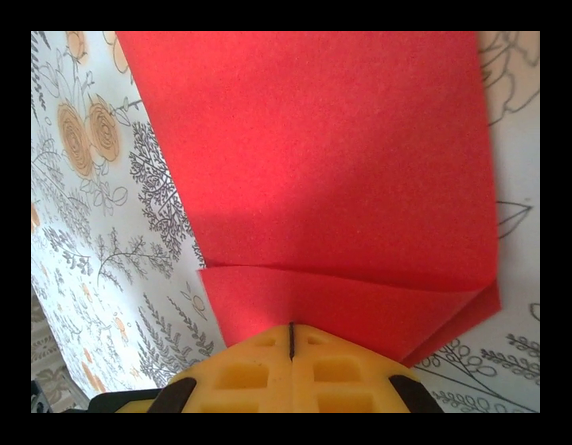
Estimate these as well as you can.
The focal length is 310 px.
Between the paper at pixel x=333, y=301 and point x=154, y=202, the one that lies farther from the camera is point x=154, y=202.
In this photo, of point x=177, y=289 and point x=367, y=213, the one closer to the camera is point x=367, y=213.
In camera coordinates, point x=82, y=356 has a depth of 36.6 centimetres.
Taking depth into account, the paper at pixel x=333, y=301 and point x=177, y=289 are 9.0 centimetres apart.
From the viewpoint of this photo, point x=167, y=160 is 11.5 centimetres away.
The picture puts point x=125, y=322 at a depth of 21.3 centimetres.
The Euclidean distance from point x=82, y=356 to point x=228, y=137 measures 40.3 centimetres.
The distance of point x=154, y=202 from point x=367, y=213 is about 9.8 centimetres.
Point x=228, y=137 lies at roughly 9.1 centimetres from the camera.
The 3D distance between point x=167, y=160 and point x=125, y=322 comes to 15.1 centimetres.
